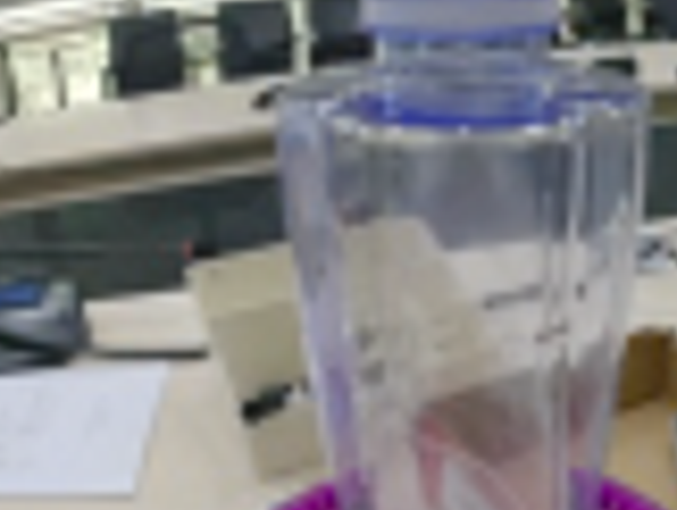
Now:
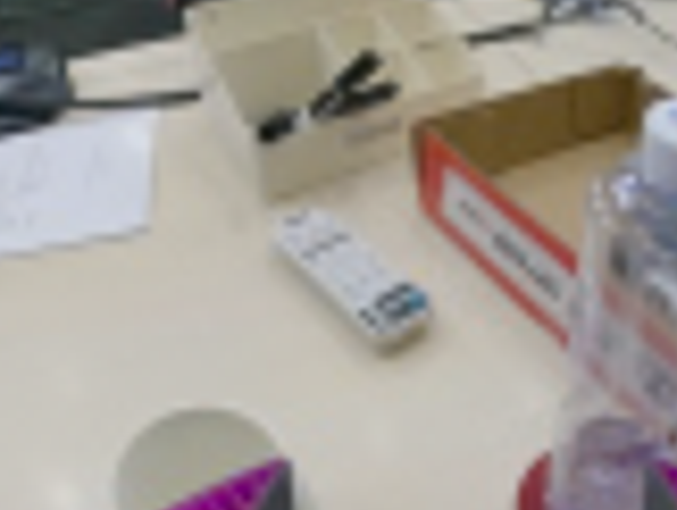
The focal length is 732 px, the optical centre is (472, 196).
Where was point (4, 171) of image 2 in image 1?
[9, 407]
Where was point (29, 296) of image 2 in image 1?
out of view
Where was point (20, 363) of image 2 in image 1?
out of view
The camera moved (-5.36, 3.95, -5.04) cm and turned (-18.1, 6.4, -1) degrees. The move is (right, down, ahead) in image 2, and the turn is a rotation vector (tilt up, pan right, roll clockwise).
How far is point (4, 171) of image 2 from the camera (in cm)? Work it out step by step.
In image 1: (9, 407)
Lens distortion: too large to triangulate
Depth by eye: about 60.9 cm
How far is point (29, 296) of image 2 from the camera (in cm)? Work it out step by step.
In image 1: out of view, so can't triangulate
Depth by eye: about 47.8 cm
